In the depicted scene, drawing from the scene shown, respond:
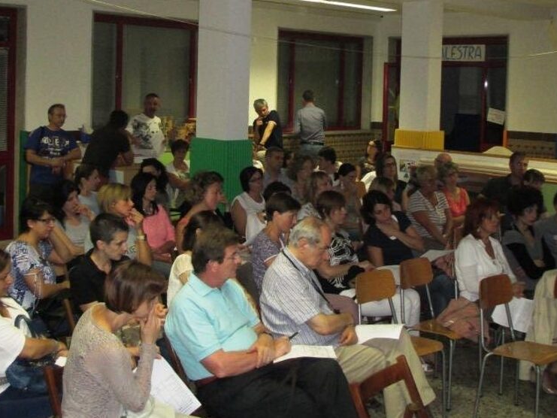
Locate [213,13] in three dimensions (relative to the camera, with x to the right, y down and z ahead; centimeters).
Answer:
(-60, -182, 853)

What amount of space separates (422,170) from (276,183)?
1301 millimetres

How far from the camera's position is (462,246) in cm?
575

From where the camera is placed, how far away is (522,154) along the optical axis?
889 cm

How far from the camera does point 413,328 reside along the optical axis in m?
5.27

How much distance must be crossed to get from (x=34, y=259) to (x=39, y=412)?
130 centimetres

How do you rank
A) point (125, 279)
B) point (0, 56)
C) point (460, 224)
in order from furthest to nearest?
point (0, 56), point (460, 224), point (125, 279)

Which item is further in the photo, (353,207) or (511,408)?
(353,207)

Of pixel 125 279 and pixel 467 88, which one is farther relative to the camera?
pixel 467 88

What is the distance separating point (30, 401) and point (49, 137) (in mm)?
5256

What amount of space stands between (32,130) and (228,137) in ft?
8.30

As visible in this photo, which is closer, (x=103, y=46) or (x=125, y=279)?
(x=125, y=279)

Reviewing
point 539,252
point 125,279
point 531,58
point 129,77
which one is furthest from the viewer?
point 531,58

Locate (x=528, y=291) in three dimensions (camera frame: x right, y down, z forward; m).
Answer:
(1.65, 0.54, 6.02)

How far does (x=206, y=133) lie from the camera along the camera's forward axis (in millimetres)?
8746

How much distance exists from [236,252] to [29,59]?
6.63m

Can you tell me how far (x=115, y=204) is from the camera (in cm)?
577

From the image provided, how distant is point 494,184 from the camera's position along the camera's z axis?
8879mm

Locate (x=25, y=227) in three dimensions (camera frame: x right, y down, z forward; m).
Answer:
(-1.41, 0.10, 5.07)

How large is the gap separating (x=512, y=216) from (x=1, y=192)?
18.4 feet

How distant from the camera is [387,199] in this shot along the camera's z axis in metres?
6.28

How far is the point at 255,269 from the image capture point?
5442mm

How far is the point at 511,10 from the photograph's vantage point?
1246 cm
